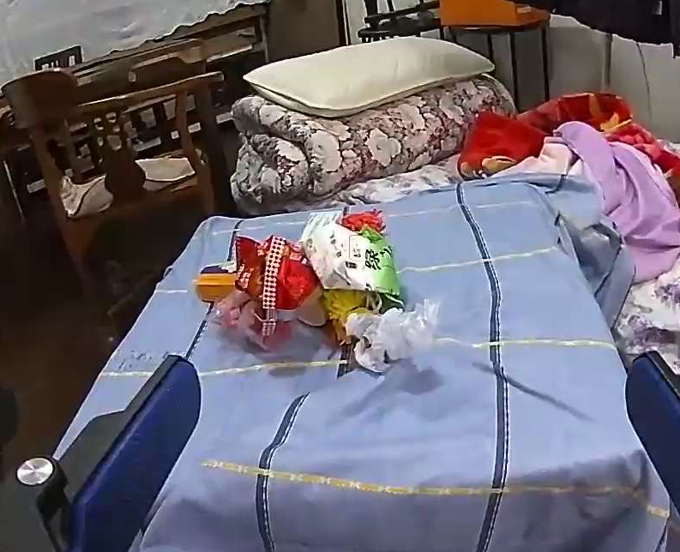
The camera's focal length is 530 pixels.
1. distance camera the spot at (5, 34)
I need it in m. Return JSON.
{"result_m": 2.40}
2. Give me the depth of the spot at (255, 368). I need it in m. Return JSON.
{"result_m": 0.48}
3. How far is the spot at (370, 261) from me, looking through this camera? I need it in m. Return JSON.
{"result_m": 0.46}
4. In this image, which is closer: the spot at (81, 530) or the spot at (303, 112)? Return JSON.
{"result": "spot at (81, 530)"}
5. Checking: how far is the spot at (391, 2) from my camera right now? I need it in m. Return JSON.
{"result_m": 2.19}
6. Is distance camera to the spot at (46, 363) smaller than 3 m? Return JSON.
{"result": true}
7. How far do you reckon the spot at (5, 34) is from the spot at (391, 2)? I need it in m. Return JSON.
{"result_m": 2.24}
